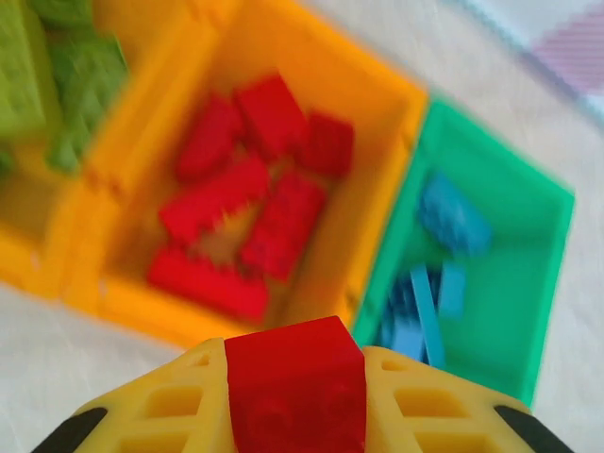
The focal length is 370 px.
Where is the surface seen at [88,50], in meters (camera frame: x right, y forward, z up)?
(-0.116, 0.205, 0.099)

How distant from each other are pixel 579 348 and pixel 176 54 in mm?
396

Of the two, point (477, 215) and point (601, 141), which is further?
point (601, 141)

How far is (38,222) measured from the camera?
198mm

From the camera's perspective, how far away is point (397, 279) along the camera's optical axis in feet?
0.792

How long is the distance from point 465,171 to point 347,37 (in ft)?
0.375

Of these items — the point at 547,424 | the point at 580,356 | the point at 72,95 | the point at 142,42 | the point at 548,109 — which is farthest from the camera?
the point at 548,109

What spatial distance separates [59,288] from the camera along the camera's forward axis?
0.537 ft

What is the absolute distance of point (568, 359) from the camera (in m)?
0.323

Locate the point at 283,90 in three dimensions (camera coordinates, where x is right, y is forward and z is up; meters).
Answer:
(-0.008, 0.221, 0.082)

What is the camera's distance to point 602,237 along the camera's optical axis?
356mm

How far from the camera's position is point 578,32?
1.091 feet

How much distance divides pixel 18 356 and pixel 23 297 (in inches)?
1.19

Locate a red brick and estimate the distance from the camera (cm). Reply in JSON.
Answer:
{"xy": [293, 368], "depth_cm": 6.7}

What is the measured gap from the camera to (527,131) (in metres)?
0.337

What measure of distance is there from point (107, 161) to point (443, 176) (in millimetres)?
205

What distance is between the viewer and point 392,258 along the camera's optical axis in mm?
182

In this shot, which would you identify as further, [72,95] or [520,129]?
[520,129]
